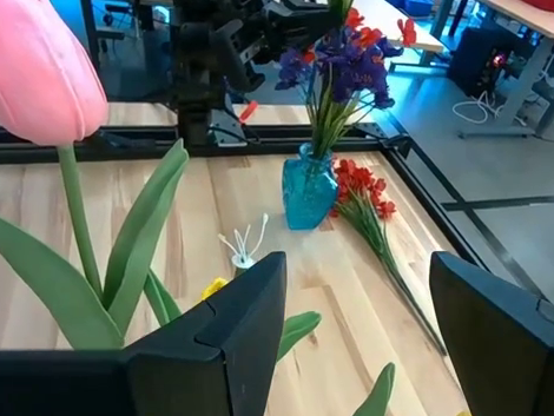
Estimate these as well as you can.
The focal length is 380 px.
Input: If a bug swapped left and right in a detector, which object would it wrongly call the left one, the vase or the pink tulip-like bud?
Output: The vase.
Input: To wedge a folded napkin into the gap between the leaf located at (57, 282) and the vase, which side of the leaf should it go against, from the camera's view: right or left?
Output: Right.
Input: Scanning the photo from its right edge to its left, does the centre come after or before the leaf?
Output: Before.
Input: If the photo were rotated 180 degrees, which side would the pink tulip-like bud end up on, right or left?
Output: Right.
